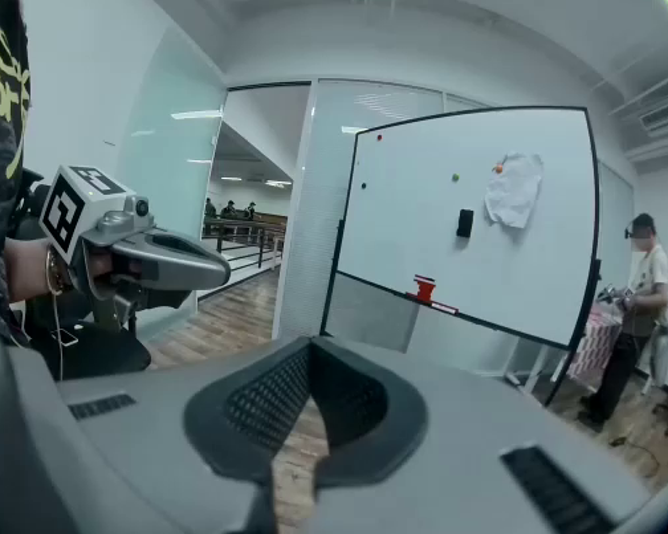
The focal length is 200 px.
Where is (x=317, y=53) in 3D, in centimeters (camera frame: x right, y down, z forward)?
(-9.0, -189.0, 119.5)

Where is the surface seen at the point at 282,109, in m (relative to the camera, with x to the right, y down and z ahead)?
(-0.540, -1.760, 1.776)

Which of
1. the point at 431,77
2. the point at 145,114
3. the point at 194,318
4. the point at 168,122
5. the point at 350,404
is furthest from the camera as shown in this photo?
the point at 194,318

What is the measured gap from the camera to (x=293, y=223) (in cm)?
149.7

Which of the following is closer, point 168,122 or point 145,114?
point 145,114

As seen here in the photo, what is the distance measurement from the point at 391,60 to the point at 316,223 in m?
1.57

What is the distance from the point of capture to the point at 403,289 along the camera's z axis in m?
0.91

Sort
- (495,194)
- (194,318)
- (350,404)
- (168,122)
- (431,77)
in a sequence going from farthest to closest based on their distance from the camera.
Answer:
(194,318)
(431,77)
(168,122)
(495,194)
(350,404)

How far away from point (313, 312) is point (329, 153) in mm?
1247

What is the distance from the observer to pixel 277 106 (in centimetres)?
174.4

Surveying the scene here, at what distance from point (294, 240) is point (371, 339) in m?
0.97

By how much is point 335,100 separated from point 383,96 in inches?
15.48

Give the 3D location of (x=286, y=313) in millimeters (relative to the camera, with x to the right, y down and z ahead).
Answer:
(-371, 379, 1577)

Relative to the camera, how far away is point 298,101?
5.245 feet

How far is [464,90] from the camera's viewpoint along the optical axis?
1140 millimetres

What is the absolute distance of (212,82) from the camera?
1206 millimetres

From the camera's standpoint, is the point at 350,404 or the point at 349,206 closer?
the point at 350,404

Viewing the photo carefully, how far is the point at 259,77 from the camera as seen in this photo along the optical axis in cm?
130.2

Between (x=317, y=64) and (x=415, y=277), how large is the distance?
1.90m

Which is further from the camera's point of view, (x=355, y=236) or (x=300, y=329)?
(x=300, y=329)

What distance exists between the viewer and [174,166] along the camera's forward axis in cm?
121.0

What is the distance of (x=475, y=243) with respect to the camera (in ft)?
2.31

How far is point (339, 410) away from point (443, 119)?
1.14 metres
